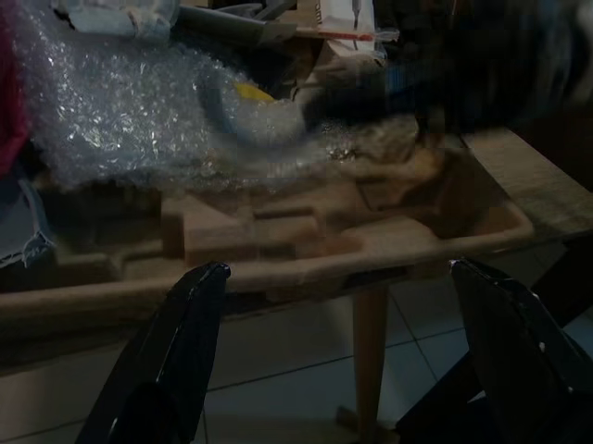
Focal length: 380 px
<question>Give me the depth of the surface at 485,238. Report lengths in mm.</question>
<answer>233mm from the camera.</answer>
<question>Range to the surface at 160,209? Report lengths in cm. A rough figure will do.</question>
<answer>Somewhere near 23cm.</answer>
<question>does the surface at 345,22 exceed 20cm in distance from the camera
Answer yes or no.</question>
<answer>yes</answer>
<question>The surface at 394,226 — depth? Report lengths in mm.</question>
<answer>Estimated at 240mm.</answer>
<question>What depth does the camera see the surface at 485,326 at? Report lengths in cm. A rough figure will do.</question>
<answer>The camera is 9cm from the surface at 485,326.</answer>
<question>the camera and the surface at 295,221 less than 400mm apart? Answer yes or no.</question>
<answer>yes</answer>
